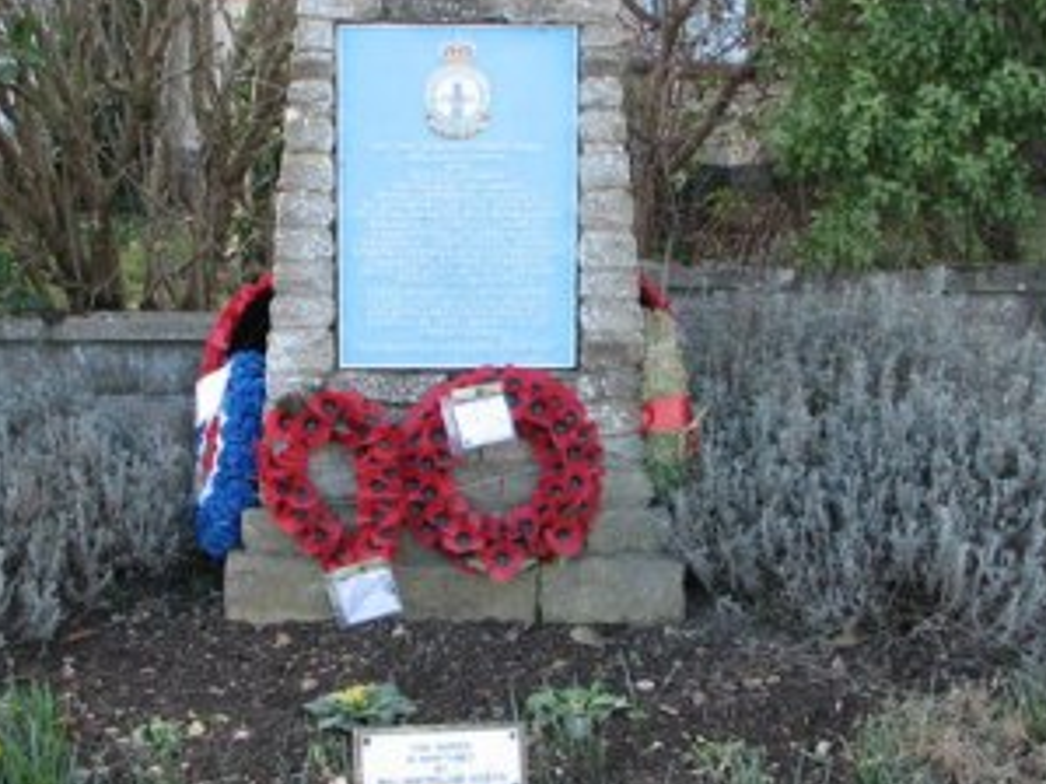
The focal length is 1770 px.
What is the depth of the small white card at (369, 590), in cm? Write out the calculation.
Opposite edges: (330, 600), (397, 584)
True size: about 18.2 cm
Size in pixels = sqrt((397 - 330)^2 + (600 - 584)^2) = 69 px
Distance = focal length * true size / size in pixels = 1770 * 18.2 / 69 = 466.9 cm
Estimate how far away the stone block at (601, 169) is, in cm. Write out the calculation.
Opposite edges: (578, 166), (630, 166)
True size: about 13.8 cm
Size in pixels = 630 - 578 = 52 px
Distance = focal length * true size / size in pixels = 1770 * 13.8 / 52 = 469.7 cm
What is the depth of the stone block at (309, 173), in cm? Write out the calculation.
Opposite edges: (279, 170), (334, 170)
True size: about 14.6 cm
Size in pixels = 334 - 279 = 55 px
Distance = focal length * true size / size in pixels = 1770 * 14.6 / 55 = 469.9 cm
